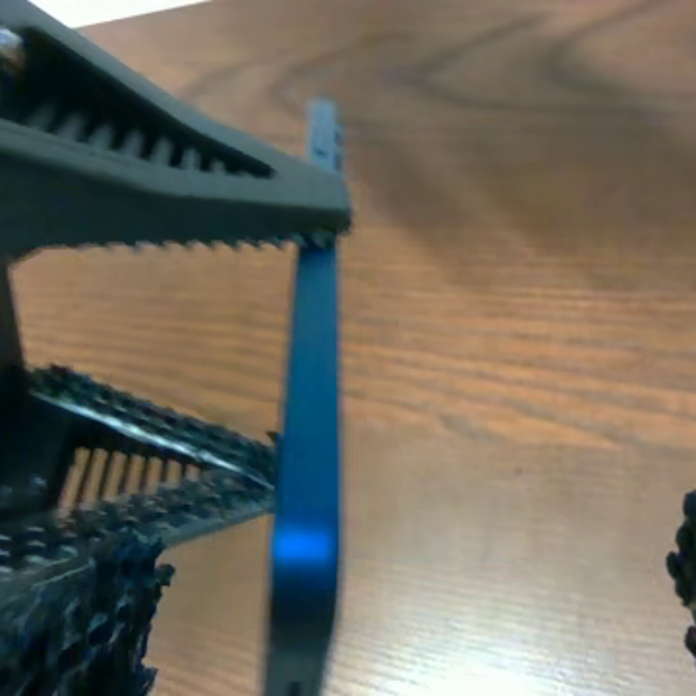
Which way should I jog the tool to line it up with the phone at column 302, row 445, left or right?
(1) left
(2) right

1

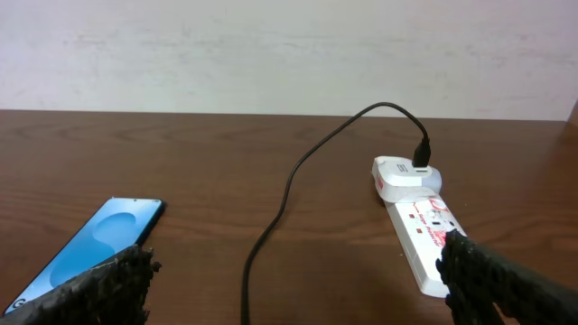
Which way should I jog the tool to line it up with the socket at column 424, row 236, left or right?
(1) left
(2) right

2

